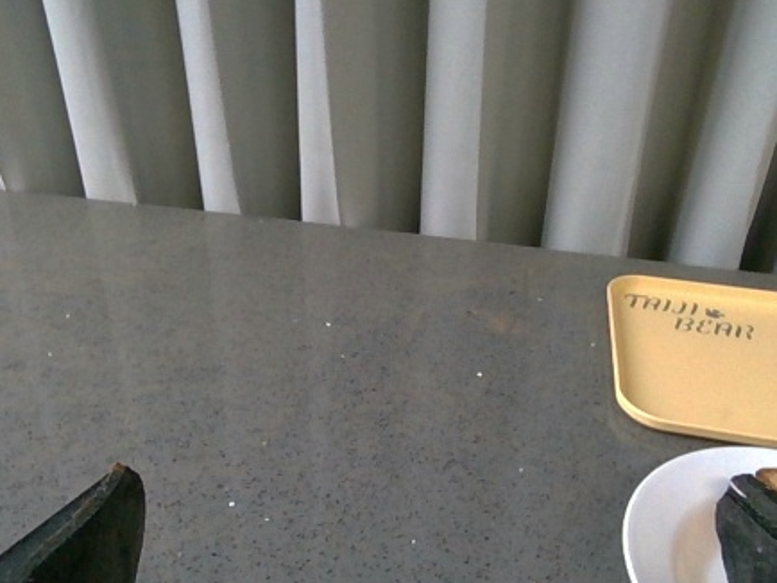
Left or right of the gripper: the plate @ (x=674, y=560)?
right

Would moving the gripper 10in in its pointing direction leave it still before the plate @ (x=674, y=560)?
no

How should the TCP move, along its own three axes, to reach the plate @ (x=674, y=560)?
6.1in right, 8.5in down, 7.3in forward

